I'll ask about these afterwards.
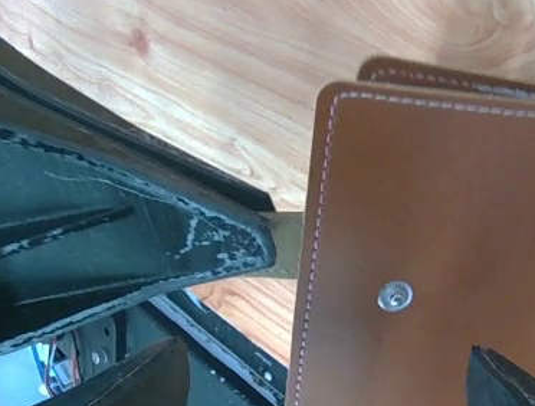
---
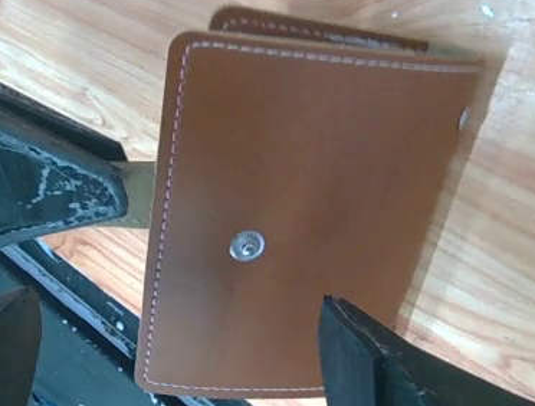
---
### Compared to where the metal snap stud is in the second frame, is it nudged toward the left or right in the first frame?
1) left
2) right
2)

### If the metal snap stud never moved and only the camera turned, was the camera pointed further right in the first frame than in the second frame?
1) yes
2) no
2)

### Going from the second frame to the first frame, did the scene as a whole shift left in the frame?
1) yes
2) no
2)

